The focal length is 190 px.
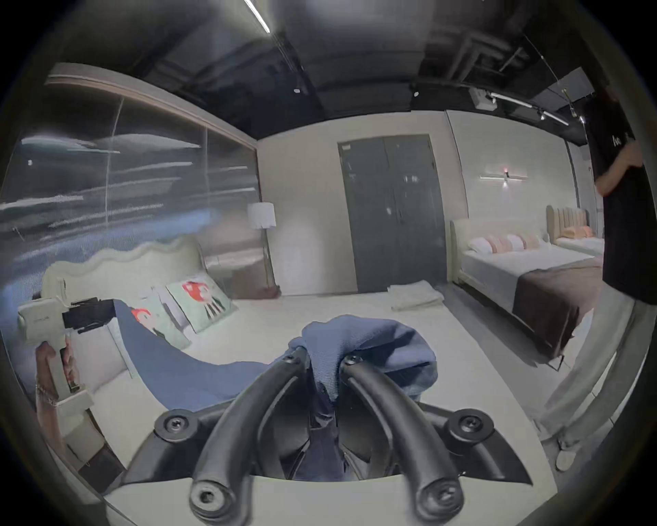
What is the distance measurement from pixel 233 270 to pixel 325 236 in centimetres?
142.4

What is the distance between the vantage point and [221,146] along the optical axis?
2035 millimetres

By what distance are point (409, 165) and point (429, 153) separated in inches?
15.96

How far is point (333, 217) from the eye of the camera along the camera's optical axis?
287.2 centimetres

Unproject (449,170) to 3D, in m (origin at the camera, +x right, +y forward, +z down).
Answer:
(1.844, 2.381, -1.438)

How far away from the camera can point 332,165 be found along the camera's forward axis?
2722 mm

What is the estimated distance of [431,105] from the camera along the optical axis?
2.201 metres

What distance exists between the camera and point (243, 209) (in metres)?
2.553

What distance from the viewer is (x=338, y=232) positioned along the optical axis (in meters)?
2.899

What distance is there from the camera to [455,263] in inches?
99.49

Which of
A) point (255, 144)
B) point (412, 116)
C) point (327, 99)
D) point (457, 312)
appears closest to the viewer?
point (457, 312)

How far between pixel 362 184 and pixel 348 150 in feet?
1.919

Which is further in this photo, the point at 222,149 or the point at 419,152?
the point at 419,152

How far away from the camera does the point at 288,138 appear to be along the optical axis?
2756 millimetres

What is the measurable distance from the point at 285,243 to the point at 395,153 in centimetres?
223.3

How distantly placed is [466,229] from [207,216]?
3.352m

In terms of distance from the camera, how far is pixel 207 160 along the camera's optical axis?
181.2cm

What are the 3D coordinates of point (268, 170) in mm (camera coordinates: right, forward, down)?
(-1014, 2923, -1565)

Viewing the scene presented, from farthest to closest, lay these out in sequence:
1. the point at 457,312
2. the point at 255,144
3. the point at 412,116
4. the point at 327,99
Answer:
the point at 255,144 > the point at 412,116 > the point at 327,99 > the point at 457,312

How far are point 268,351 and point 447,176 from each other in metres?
3.150

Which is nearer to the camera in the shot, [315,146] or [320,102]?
[320,102]

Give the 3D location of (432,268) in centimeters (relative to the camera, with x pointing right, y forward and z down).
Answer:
(159.4, 273.0, 6.5)

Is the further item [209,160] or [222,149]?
[222,149]
